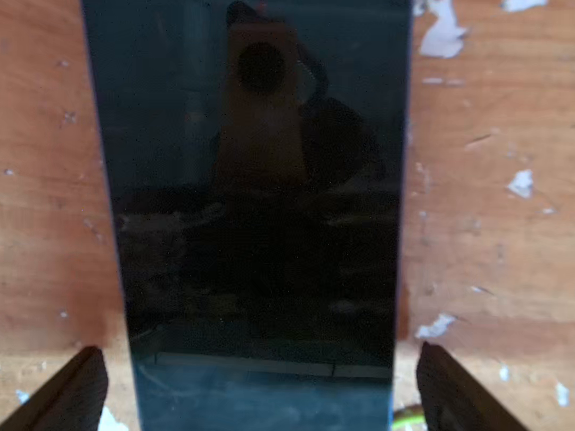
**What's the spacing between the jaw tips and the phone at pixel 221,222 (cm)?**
Estimated at 3.8 cm.

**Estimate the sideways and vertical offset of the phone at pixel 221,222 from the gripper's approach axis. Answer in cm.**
It's 0.9 cm left and 3.5 cm up.

